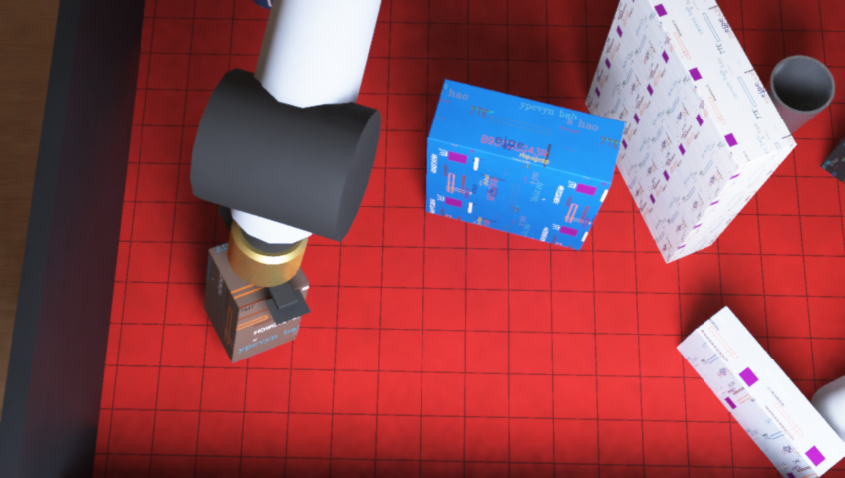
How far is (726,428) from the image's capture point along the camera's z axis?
1105 mm

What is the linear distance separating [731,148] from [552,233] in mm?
274

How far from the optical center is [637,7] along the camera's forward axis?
972mm

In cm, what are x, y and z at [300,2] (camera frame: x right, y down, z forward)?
(-9.4, -18.2, 83.0)

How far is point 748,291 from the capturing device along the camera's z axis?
1.15 meters

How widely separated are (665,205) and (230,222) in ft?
1.42

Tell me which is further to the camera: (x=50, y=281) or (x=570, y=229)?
(x=570, y=229)

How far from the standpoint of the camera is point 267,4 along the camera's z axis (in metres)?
1.24

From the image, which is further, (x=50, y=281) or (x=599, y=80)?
(x=599, y=80)

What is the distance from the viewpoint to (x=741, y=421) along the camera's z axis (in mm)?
1097

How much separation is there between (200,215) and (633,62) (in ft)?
1.60

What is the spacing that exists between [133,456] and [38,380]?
0.20 metres

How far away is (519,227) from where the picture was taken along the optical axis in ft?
3.75

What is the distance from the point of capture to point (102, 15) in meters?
1.09

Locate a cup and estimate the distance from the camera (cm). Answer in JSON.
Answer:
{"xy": [800, 90], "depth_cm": 117.5}

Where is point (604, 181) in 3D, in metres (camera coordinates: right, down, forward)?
(0.164, -0.052, 0.972)

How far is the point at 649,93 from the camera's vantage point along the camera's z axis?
3.352 feet

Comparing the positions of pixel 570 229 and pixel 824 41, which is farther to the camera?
pixel 824 41
